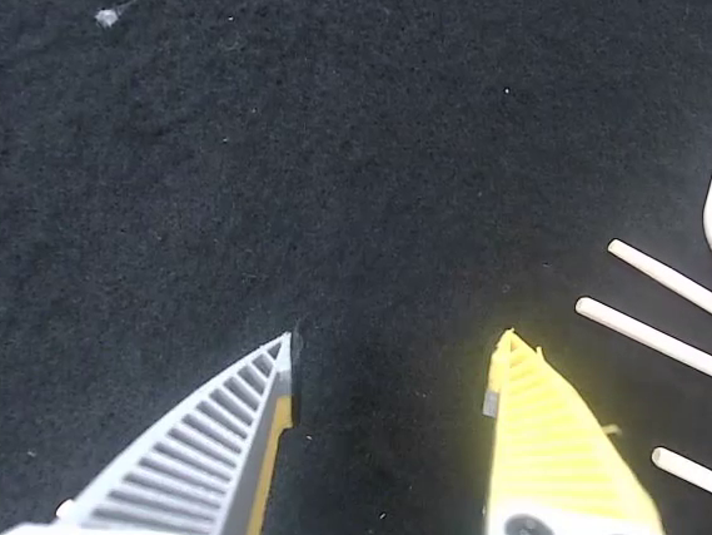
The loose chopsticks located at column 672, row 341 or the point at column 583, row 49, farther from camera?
point at column 583, row 49
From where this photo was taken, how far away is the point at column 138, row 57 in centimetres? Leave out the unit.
18.5
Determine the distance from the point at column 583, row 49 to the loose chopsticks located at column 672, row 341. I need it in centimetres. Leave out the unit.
10.9
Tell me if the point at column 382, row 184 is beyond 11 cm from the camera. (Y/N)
Y
